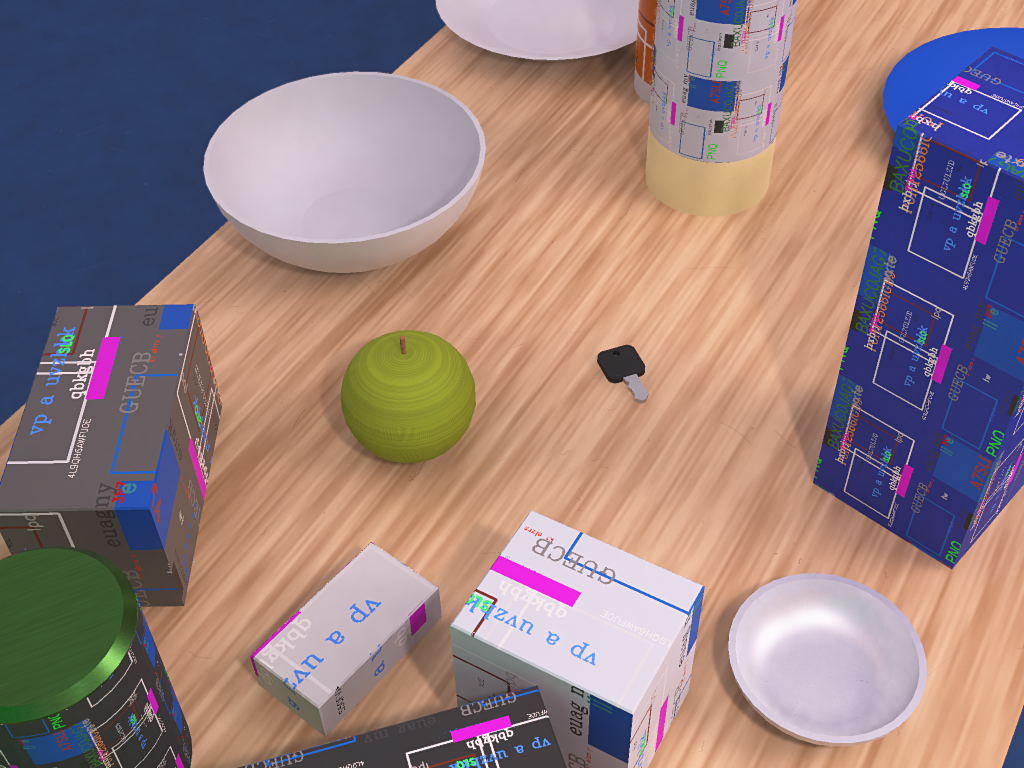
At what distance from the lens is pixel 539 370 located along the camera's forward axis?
2.304ft

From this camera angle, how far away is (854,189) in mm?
802

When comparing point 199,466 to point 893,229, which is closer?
point 893,229

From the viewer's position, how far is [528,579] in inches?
20.19

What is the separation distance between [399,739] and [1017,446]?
299 millimetres

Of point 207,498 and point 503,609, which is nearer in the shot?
point 503,609

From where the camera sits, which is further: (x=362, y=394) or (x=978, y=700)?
(x=362, y=394)

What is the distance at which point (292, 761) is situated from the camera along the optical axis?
46.7 centimetres

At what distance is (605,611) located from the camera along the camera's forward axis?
19.76 inches

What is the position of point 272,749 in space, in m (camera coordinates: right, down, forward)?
(-0.101, 0.154, 0.554)

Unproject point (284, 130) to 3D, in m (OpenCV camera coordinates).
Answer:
(-0.138, -0.154, 0.800)

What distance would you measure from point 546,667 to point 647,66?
48.3cm

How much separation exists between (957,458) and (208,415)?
0.355 m

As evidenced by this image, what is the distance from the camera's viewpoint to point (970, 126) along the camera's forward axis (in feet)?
1.601

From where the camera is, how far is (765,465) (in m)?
0.655

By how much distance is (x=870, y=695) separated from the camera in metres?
0.561

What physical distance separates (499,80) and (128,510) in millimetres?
452
